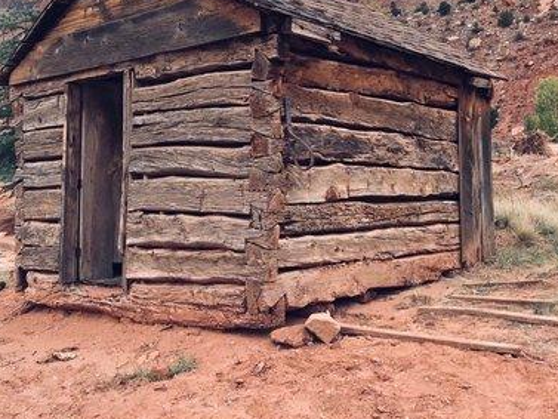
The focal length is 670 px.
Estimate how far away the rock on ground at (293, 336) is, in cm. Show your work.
Edge pixels: (271, 341), (309, 334)
Actual size ≈ 30.0 cm
Apparent size = √((309 − 271)² + (341 − 334)²) = 39 px
Depth = focal length × actual size ÷ apparent size = 670 × 30.0 ÷ 39 = 515.4 cm
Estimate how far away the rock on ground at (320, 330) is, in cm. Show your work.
Edge pixels: (310, 315), (337, 339)
Actual size ≈ 27.2 cm
Apparent size = √((337 − 310)² + (339 − 315)²) = 36 px
Depth = focal length × actual size ÷ apparent size = 670 × 27.2 ÷ 36 = 506.2 cm
